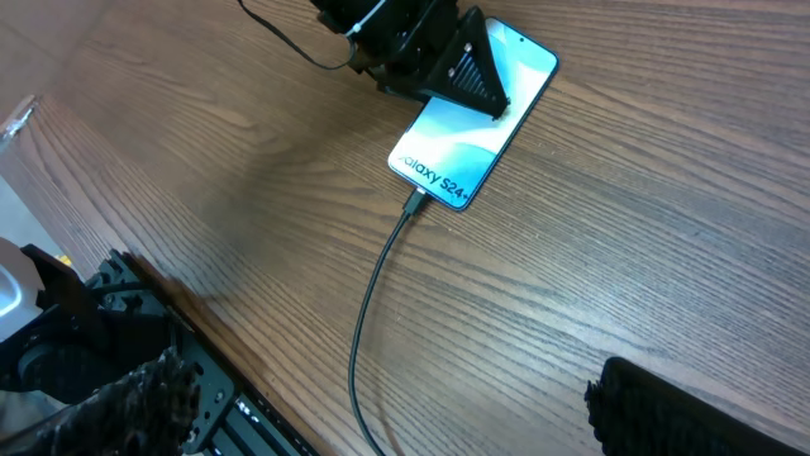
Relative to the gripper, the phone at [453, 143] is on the right.
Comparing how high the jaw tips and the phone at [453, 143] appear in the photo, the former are lower.
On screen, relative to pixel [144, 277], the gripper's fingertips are lower.
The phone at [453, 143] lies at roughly 34cm from the camera.
